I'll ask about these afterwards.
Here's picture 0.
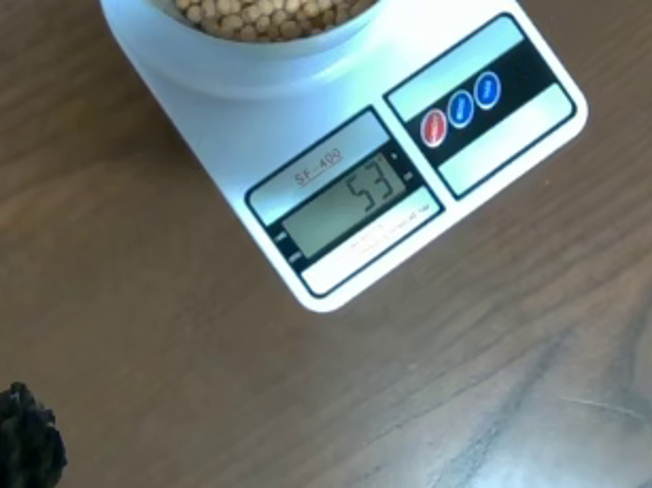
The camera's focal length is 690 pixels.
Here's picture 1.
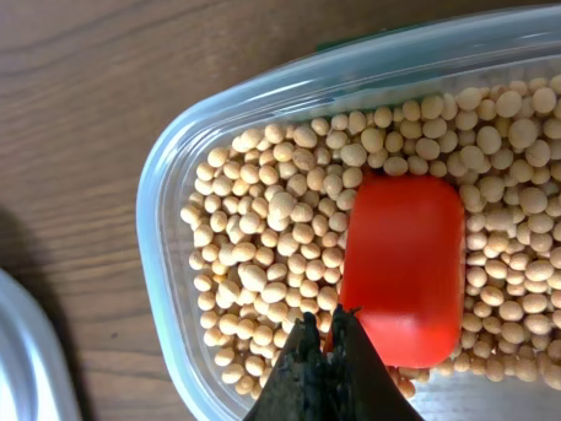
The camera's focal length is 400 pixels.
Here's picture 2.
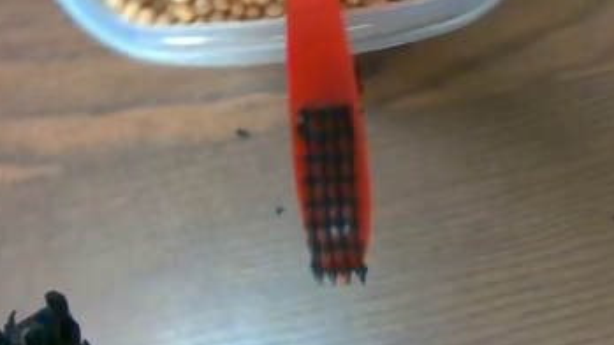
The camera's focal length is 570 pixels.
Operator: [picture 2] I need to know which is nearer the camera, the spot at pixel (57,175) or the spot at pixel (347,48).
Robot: spot at pixel (347,48)
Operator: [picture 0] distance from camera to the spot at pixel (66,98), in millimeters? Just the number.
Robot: 324
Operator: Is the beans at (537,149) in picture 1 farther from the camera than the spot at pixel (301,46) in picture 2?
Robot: No.
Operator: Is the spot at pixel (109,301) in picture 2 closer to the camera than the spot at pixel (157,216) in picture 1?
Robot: No.
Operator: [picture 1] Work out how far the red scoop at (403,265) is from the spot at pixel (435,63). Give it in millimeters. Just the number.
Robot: 53
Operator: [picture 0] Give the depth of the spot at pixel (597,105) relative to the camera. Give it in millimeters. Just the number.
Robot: 306
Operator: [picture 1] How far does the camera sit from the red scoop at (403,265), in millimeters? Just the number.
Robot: 104
